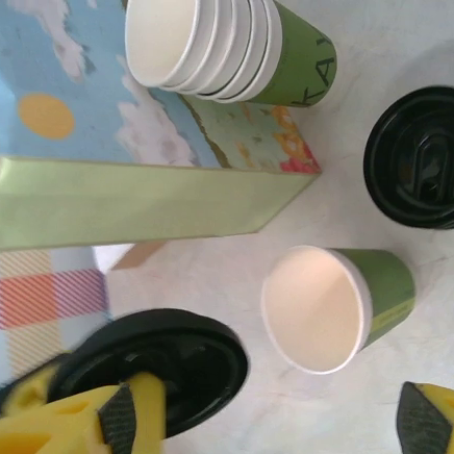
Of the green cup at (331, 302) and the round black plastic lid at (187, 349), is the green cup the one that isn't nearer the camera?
Yes.
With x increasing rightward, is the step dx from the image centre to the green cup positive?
Yes.
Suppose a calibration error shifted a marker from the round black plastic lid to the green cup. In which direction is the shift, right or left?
Right.
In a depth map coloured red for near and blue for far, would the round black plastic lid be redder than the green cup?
Yes.
